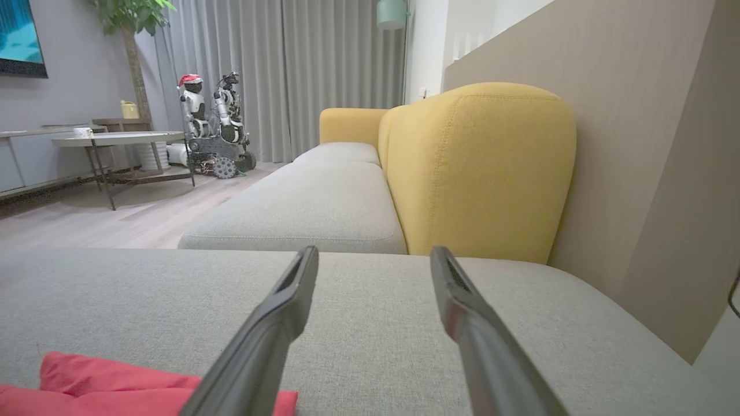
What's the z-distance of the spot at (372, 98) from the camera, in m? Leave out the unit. 3.46
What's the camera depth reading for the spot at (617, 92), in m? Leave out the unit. 0.49
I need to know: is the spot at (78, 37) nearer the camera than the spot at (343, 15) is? Yep
